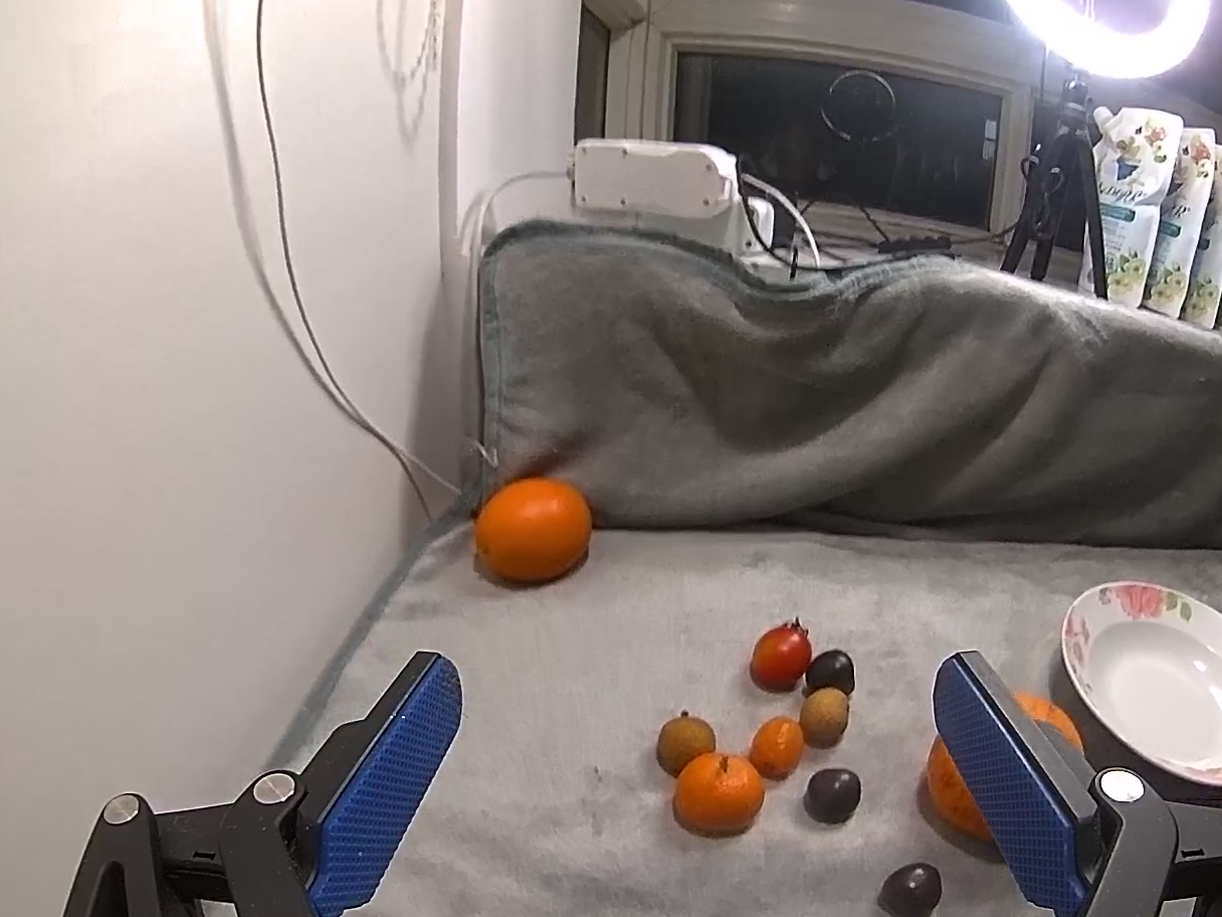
Query: In standard pixel coordinates, does the tomato at x=779, y=659 have a larger x-coordinate than the orange at x=534, y=527?
Result: yes
Query: Tap the tomato at x=779, y=659 on its side farthest from the orange at x=534, y=527. Does it scoot right or left as the camera sees it?
Result: left
